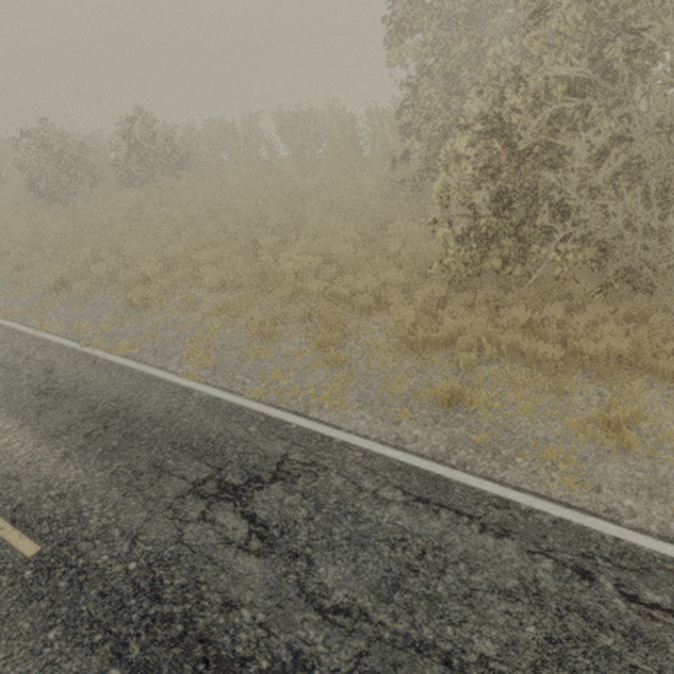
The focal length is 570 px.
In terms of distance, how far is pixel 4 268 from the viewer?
17301 millimetres

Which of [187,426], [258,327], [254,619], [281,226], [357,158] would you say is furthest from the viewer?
[357,158]

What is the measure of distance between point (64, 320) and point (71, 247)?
4800 mm

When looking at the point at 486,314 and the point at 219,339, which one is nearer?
the point at 486,314

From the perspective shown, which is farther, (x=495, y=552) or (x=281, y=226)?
(x=281, y=226)

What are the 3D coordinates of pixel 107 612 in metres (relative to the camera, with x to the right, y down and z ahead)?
(-2.52, 3.04, 6.02)

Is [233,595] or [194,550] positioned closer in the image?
[233,595]

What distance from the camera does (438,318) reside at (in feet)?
34.9

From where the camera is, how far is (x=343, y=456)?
771 cm

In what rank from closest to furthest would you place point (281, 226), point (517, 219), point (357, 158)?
point (517, 219), point (281, 226), point (357, 158)

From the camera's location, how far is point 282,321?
39.2 ft

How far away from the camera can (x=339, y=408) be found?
8.96 m

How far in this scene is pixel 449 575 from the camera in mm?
5673

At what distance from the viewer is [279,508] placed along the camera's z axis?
275 inches

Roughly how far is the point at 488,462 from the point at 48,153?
75.9 ft

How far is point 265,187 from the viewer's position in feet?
68.6

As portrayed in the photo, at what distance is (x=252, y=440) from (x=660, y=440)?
5603 mm

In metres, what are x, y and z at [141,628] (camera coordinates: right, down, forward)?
(-2.07, 3.09, 5.75)

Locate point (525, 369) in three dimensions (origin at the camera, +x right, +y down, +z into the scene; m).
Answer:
(3.06, 0.56, 9.02)

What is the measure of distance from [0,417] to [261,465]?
17.5 feet

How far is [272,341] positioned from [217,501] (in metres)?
4.53

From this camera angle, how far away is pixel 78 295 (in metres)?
15.3
